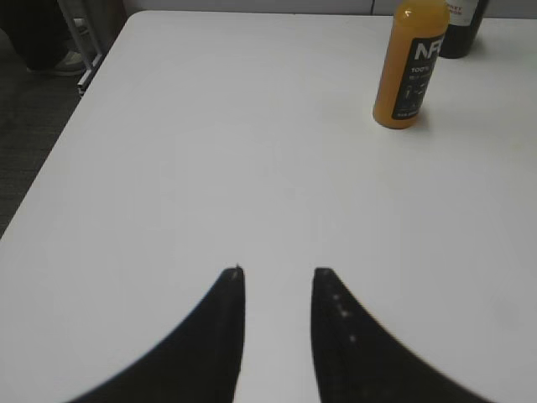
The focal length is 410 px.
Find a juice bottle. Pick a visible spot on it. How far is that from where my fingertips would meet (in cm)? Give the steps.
Where the fingertips would meet: at (278, 301), depth ≈ 12.0 cm
Juice bottle: at (411, 63), depth ≈ 43.7 cm
Forward = object depth - fingertip depth = 43.7 - 12.0 = 31.7 cm
Right of the fingertips ≈ 14.6 cm
Down from the fingertips ≈ -16.6 cm
Total distance = sqrt(forward^2 + right^2 + down^2) = sqrt(31.7^2 + 14.6^2 + (-16.6)^2) = 38.6 cm
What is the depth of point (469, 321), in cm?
34.4
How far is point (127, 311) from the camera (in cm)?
36.2
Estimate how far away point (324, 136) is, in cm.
50.0
